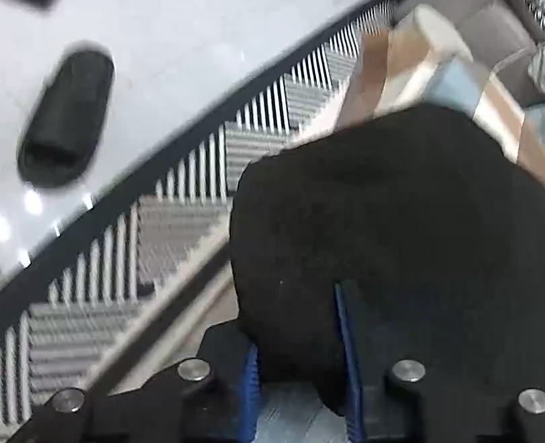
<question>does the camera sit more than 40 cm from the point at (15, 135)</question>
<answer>Yes</answer>
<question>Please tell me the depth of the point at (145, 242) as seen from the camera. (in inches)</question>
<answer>Around 28.1 in</answer>
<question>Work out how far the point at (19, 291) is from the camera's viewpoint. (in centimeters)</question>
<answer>Around 55.9 cm</answer>
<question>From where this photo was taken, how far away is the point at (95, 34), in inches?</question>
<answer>Around 32.2 in</answer>
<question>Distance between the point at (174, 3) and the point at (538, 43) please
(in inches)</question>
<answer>Around 54.3 in</answer>
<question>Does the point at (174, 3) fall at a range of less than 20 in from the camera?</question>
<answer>No</answer>
